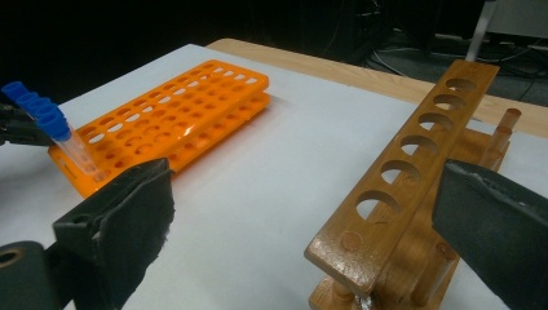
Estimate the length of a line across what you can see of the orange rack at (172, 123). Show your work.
Real size ~ 24.1 cm
Edge pixels: (70, 180), (267, 76)
Apparent size = sqrt((267 - 70)**2 + (180 - 76)**2) = 223 px
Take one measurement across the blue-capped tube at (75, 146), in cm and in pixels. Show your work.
Real size ~ 7.0 cm
Edge pixels: (45, 114), (104, 177)
Apparent size = sqrt((104 - 45)**2 + (177 - 114)**2) = 86 px
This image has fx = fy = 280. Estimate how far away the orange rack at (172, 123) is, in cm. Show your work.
Depth = focal length * real size / apparent size = 280 * 24.1 / 223 = 30.3 cm
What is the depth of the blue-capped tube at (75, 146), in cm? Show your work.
Depth = focal length * real size / apparent size = 280 * 7.0 / 86 = 22.8 cm
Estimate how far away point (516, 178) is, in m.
0.255
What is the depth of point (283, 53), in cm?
57.3
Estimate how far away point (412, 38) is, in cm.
166.5
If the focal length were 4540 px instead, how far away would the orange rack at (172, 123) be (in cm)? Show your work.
Depth = focal length * real size / apparent size = 4540 * 24.1 / 223 = 490.6 cm
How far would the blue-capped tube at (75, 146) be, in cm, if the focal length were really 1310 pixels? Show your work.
Depth = focal length * real size / apparent size = 1310 * 7.0 / 86 = 106.6 cm
